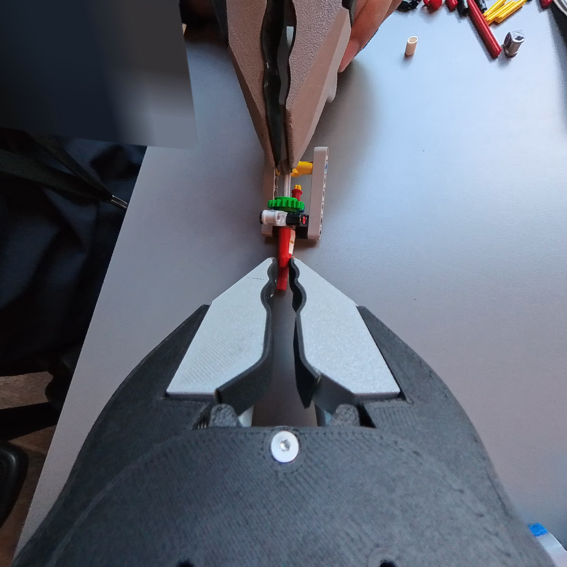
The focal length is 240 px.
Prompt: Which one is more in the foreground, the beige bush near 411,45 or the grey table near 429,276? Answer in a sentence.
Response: The grey table is closer to the camera.

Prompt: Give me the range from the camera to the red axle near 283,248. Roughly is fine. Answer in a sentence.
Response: It's about 143 mm away.

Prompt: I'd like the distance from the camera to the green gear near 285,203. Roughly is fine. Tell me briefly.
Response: Approximately 135 mm.

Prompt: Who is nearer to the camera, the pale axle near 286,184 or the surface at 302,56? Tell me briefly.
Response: the surface at 302,56

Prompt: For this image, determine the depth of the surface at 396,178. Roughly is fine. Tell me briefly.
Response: Close to 162 mm.

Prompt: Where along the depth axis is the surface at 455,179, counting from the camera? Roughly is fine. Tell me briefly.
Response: 152 mm, roughly.

